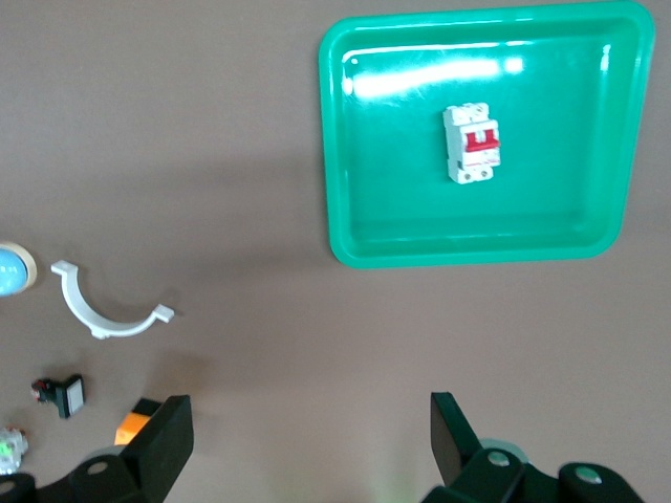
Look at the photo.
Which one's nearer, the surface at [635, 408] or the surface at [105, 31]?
the surface at [105, 31]
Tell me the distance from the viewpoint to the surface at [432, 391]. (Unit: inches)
22.1 inches
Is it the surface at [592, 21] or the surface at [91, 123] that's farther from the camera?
the surface at [91, 123]
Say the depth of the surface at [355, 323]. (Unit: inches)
20.8 inches
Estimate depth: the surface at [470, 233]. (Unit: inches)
19.1 inches
